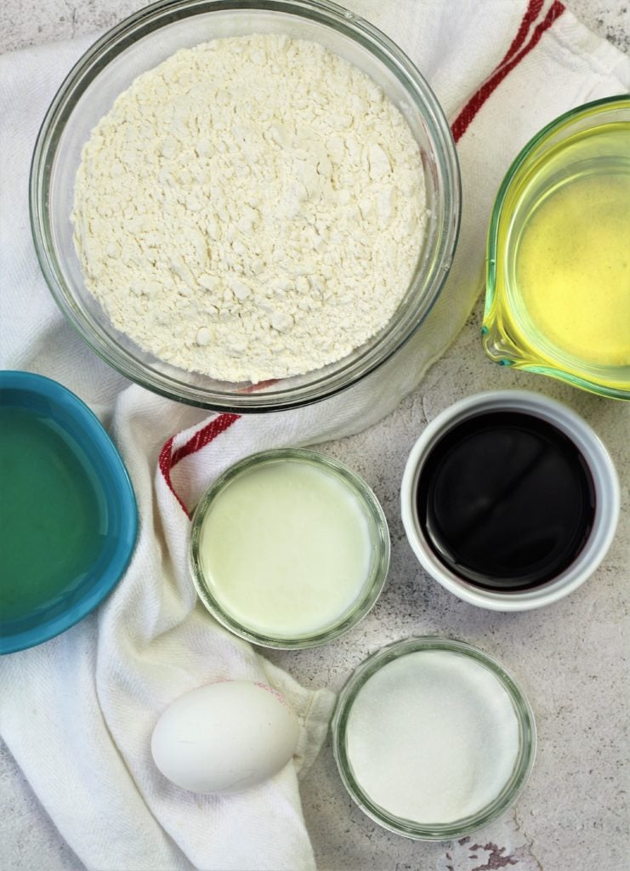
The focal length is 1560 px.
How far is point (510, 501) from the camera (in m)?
0.617
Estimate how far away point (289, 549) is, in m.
0.645
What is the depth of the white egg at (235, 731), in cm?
61.2
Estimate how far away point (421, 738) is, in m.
0.650
